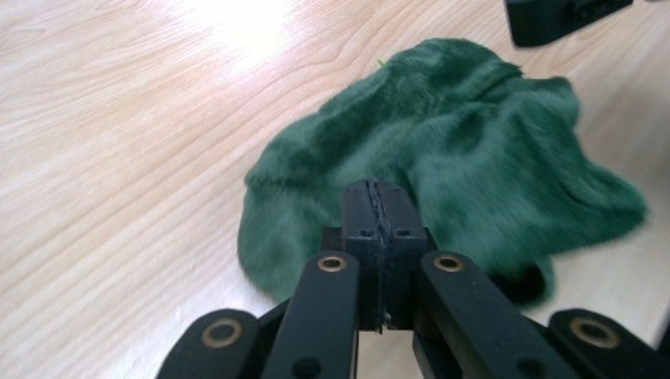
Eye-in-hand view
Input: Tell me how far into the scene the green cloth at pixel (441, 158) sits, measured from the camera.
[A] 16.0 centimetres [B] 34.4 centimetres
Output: [A] 16.0 centimetres
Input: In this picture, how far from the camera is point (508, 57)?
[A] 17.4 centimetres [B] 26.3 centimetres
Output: [B] 26.3 centimetres
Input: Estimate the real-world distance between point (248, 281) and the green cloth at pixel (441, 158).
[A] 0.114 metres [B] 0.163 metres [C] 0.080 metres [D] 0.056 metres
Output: [A] 0.114 metres
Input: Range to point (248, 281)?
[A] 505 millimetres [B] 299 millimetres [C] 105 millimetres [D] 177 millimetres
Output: [D] 177 millimetres
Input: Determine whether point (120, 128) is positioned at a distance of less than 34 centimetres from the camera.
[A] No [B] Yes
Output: [B] Yes
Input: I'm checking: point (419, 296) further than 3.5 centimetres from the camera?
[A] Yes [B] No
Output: [A] Yes
